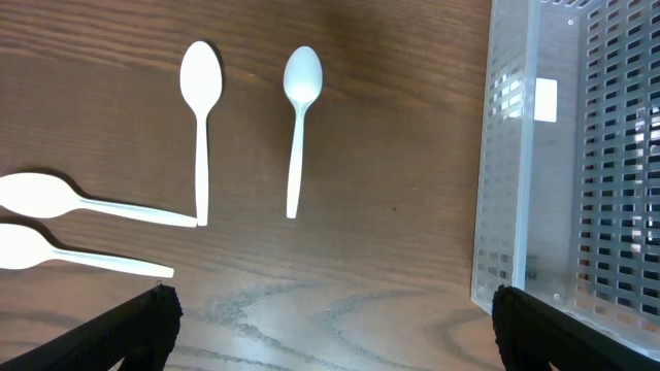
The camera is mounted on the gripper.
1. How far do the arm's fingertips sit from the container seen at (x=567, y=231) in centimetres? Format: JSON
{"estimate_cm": 34.7}
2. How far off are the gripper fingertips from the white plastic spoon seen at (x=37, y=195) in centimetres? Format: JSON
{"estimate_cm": 32.8}
